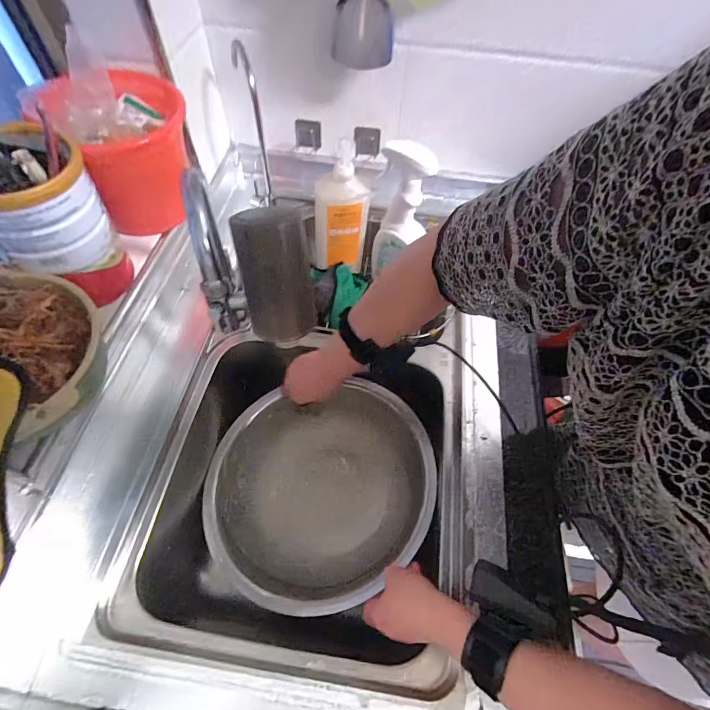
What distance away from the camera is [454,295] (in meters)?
0.369

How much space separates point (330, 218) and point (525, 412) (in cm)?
42.1

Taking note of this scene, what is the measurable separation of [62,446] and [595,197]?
543mm

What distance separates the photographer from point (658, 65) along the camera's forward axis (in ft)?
1.687

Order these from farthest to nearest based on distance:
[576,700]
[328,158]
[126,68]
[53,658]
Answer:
[328,158]
[126,68]
[53,658]
[576,700]

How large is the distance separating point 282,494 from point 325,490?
0.216 feet

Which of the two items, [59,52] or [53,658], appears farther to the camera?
[59,52]

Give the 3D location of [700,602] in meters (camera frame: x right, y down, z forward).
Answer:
(0.308, 0.220, 0.345)

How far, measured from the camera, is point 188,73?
22.88 inches

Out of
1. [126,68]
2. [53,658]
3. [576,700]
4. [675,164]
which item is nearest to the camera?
[675,164]

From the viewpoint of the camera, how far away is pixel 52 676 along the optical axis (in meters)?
0.356

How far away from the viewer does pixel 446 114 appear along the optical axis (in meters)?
0.636

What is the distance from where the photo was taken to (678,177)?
0.618 feet

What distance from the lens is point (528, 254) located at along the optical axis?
0.282 m

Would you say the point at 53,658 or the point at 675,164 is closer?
the point at 675,164

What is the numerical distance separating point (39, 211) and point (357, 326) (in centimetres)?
33.8

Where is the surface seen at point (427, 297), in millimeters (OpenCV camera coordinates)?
(85, -67, 455)

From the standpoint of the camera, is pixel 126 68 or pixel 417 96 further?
pixel 417 96

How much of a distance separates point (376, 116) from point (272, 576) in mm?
734

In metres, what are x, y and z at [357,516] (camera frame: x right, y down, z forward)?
(0.005, 0.243, 0.578)

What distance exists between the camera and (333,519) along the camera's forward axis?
22.77 inches

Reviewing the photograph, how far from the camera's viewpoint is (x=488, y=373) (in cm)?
56.8

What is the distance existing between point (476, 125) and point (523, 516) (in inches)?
22.89
